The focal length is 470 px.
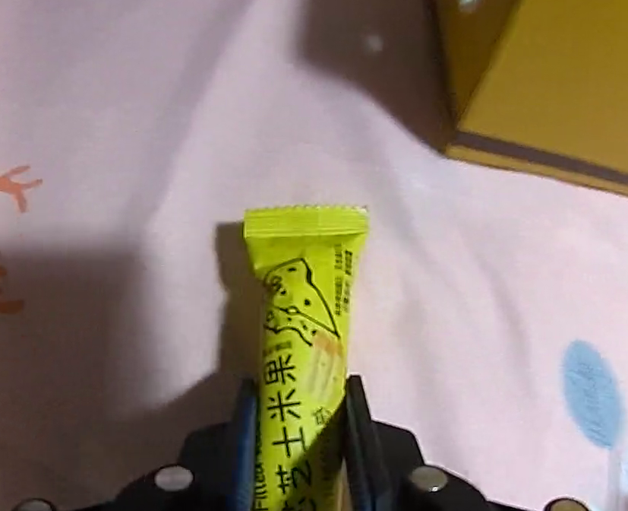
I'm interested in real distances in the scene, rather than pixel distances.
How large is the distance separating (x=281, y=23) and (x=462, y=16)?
0.260 ft

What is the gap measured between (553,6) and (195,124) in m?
0.125

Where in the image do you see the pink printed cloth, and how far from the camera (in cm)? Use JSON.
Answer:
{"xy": [118, 106], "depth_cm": 16.4}

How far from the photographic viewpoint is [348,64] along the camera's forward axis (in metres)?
0.180

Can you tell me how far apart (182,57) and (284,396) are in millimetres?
145

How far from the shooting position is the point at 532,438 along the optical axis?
123mm

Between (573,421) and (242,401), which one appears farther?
(573,421)

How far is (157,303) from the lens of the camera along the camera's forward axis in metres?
0.132

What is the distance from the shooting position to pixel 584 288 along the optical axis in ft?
0.482

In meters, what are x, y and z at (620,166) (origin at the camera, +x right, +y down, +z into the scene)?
(0.120, -0.036, 0.153)

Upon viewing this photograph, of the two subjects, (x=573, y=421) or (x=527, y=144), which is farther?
(x=527, y=144)

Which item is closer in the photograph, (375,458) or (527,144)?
(375,458)

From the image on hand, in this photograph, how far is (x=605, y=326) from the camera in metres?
0.141

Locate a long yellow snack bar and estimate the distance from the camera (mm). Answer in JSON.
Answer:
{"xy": [304, 398], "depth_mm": 102}

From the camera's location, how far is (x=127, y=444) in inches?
4.46

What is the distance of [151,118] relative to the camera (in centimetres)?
16.2

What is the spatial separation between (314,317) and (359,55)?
0.408ft

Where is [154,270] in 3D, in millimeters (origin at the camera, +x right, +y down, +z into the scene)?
(-49, 4, 136)

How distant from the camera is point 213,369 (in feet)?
0.411
